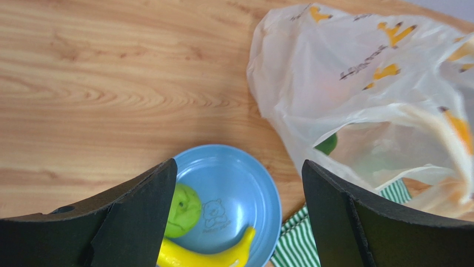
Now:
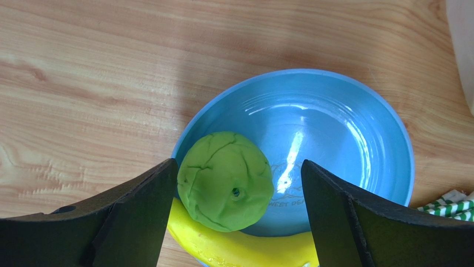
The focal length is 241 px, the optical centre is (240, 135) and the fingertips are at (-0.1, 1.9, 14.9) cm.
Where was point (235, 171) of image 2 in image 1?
[178, 192]
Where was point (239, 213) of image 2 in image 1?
[184, 215]
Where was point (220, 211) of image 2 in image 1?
[174, 215]
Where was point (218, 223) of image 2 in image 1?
[174, 224]
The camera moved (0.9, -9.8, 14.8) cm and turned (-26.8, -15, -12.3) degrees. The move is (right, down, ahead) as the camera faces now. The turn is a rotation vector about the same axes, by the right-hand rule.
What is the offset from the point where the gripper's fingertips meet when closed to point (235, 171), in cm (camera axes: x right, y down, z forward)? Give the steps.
Match in image 1: (178, 192)
Lens distortion: small
Corrected for the turn = (178, 192) rotated by (26.8, 15, 12.3) degrees = (245, 70)
Shift in y = 70 − 171 = -101 px
Pixels from centre = 70 − 135 = -65 px
Depth = (focal length × move down − pixels from centre × move ahead) ÷ shift = (241 × (-9.8) − (-65) × 14.8) ÷ (-101) = (-2361.8 − (-962)) ÷ (-101) = -1399.8 ÷ (-101) = 13.9 cm
Right of the camera = (x − centre x) × depth ÷ focal length = (235 − 240) × 13.9 ÷ 241 = -0.3 cm
Down from the camera = (y − centre y) × depth ÷ focal length = (171 − 135) × 13.9 ÷ 241 = 2.1 cm
From the fingertips = (right, down, depth) − fingertips = (-0.3, 2.1, 13.9) − (-0.1, 1.9, 14.9) = (-0.2, 0.2, -1.0) cm
Between the fingers? yes
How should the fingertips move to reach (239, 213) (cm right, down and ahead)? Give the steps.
Match in image 1: (184, 215)
Lens distortion: small
Corrected for the turn = (184, 215) rotated by (26.8, 15, 12.3) degrees = (247, 93)
Shift in y = 93 − 213 = -120 px
Pixels from centre = 93 − 135 = -42 px
Depth = (focal length × move down − pixels from centre × move ahead) ÷ shift = (241 × (-9.8) − (-42) × 14.8) ÷ (-120) = (-2361.8 − (-621.6)) ÷ (-120) = -1740.2 ÷ (-120) = 14.5 cm
Right of the camera = (x − centre x) × depth ÷ focal length = (239 − 240) × 14.5 ÷ 241 = -0.1 cm
Down from the camera = (y − centre y) × depth ÷ focal length = (213 − 135) × 14.5 ÷ 241 = 4.7 cm
From the fingertips = (right, down, depth) − fingertips = (-0.1, 4.7, 14.5) − (-0.1, 1.9, 14.9) = (0.0, 2.8, -0.4) cm
Between the fingers? maybe
